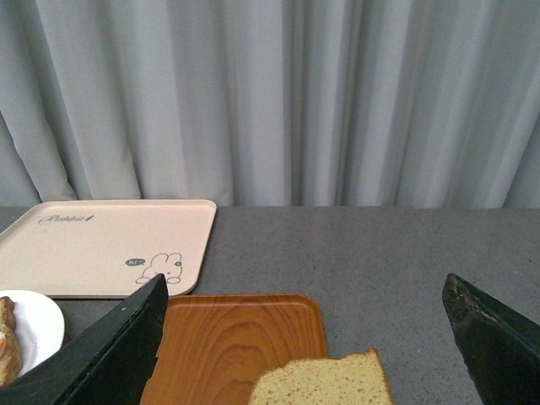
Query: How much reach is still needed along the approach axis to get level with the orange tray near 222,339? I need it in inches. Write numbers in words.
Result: eight inches
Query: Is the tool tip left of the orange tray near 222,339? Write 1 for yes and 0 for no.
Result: 0
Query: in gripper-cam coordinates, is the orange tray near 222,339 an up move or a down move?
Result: down
